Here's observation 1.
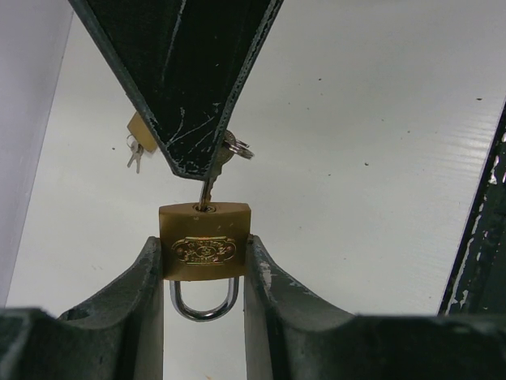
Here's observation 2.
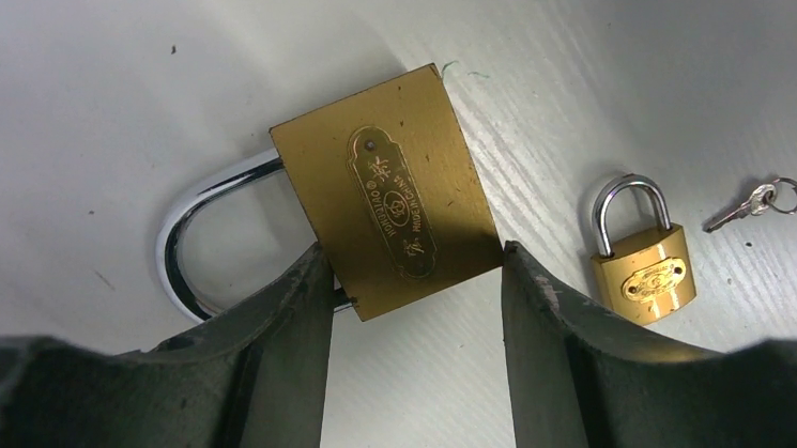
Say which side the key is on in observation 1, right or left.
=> Left
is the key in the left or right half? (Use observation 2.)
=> Right
